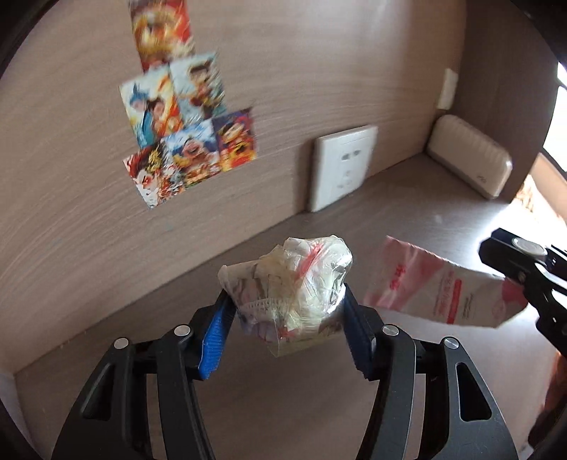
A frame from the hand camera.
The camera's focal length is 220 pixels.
For this image, determine the depth of the brown desk seen at (248, 407). (in cm) Just the number.
Answer:
11.5
Camera-to-point (360, 416) range in cm? Just the number.
Answer:
10.8
is the pink-and-white packet seen at (443, 287) nearer to camera compared to point (185, 269)
Answer:
yes
How much distance separates the camera from point (355, 140) in cm? Just the number.
Answer:
18.9
Find the depth of point (109, 320). (in cm) Just the number.
Answer:
14.6
In this photo, does point (348, 354) lie less than 27 centimeters from the point the shot was taken from?
Answer:
yes
